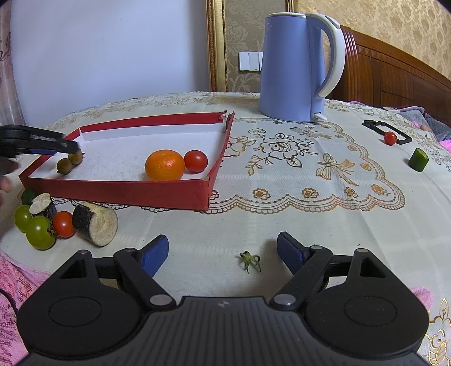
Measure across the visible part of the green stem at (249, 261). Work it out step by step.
Physical span ≈ 1.3 cm
Opposite edges: (243, 264), (260, 259)
Apparent span = sqrt((260 - 243)^2 + (264 - 259)^2) = 18 px
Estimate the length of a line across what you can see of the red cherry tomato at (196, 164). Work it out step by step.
Physical span ≈ 2.7 cm
Opposite edges: (194, 150), (198, 173)
Apparent span = sqrt((198 - 194)^2 + (173 - 150)^2) = 23 px
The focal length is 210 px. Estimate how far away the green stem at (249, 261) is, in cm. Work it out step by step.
Depth = focal length * physical span / apparent span = 210 * 1.3 / 18 = 15.2 cm
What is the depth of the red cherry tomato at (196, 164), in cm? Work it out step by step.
Depth = focal length * physical span / apparent span = 210 * 2.7 / 23 = 24.7 cm
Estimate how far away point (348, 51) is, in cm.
72.0
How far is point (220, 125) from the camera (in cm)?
32.7
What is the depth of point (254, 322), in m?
0.047
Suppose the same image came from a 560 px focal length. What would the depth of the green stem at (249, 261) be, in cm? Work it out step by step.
Depth = focal length * physical span / apparent span = 560 * 1.3 / 18 = 40.4 cm
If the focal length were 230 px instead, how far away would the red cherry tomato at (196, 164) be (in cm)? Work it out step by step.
Depth = focal length * physical span / apparent span = 230 * 2.7 / 23 = 27.0 cm
